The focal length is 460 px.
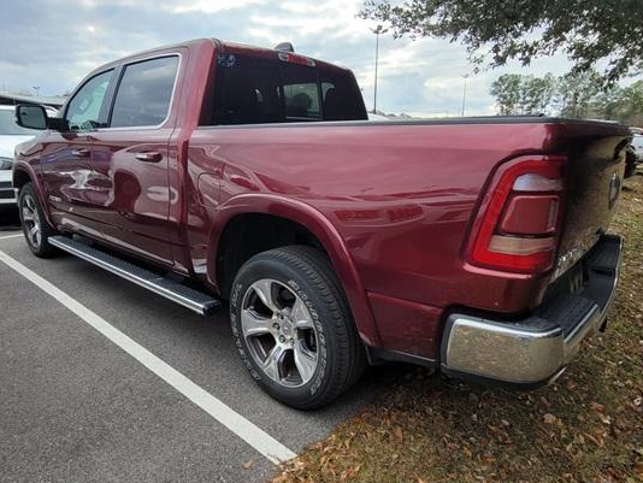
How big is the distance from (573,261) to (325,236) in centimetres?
110

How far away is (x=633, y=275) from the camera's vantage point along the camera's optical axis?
4872 millimetres

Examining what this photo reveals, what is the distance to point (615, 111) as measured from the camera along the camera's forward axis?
7.28 m

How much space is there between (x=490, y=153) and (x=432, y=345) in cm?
80

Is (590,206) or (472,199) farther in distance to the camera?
(590,206)

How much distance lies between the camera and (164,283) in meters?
3.18

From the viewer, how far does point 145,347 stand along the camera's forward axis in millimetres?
3240

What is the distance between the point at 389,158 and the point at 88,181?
9.52 feet

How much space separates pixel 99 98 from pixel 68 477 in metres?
2.98

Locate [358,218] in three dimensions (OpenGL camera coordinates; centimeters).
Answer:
(16, 10, -196)

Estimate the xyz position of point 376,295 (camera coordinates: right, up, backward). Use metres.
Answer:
(0.24, -0.24, -2.01)

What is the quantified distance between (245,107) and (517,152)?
2.03m

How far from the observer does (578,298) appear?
2162mm

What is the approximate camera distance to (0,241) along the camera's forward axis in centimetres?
605

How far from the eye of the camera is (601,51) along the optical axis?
233 inches

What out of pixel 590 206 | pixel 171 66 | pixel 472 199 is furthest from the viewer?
pixel 171 66

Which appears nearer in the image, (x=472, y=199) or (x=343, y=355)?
(x=472, y=199)

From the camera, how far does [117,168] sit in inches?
130

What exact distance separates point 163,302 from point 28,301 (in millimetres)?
1168

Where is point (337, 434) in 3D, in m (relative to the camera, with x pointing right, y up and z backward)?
(0.08, -0.97, -2.33)

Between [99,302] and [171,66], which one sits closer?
[171,66]

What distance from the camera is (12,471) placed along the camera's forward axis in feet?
6.91

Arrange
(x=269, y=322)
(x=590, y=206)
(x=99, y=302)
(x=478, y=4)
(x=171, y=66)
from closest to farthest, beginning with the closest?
(x=590, y=206) → (x=269, y=322) → (x=171, y=66) → (x=99, y=302) → (x=478, y=4)
